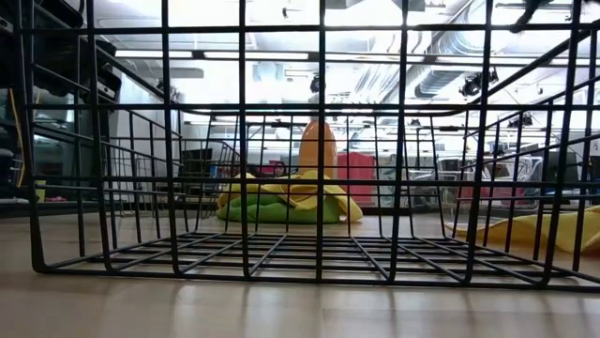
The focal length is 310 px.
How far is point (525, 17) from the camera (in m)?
0.45
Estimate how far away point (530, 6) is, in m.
0.44
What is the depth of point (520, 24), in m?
0.45
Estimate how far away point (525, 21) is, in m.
0.45
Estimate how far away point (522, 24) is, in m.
0.46
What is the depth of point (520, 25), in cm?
45.6
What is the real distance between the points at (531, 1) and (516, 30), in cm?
4.2
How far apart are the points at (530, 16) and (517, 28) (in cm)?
2.0
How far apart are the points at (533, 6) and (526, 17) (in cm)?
1.8
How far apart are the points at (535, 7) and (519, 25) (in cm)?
2.7
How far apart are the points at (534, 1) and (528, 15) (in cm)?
2.6
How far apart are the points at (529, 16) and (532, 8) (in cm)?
1.1
